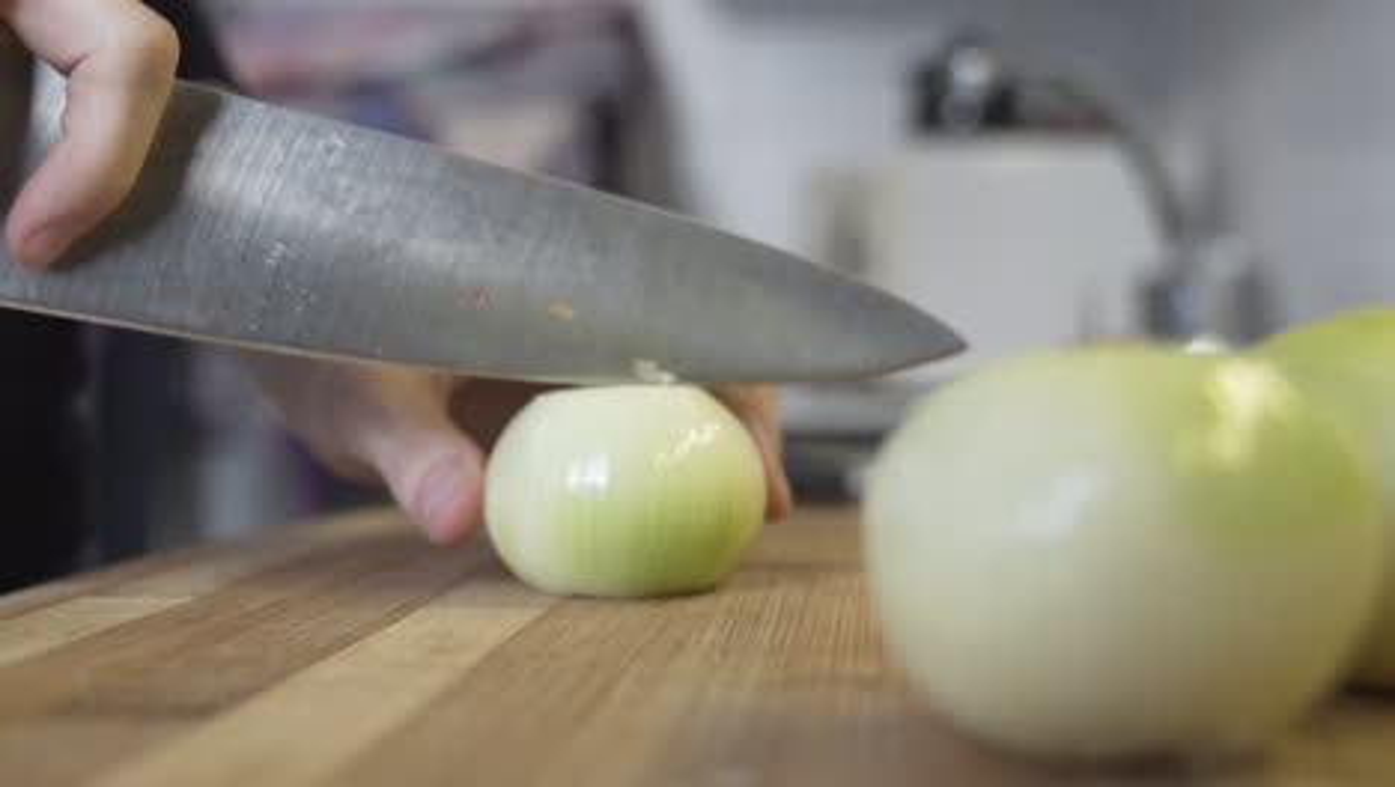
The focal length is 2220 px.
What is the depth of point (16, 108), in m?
0.493
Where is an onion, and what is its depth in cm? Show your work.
Pixel: (1122, 550)
Opposite edges: (871, 550), (1378, 555)
Size in the image = √((1378 - 871)² + (555 - 550)²) = 507 px
True size ≈ 8.3 cm
Distance from the camera = focal length × true size / size in the image = 2220 × 8.3 / 507 = 36.3 cm
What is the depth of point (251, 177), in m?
0.496
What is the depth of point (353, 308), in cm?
50.4
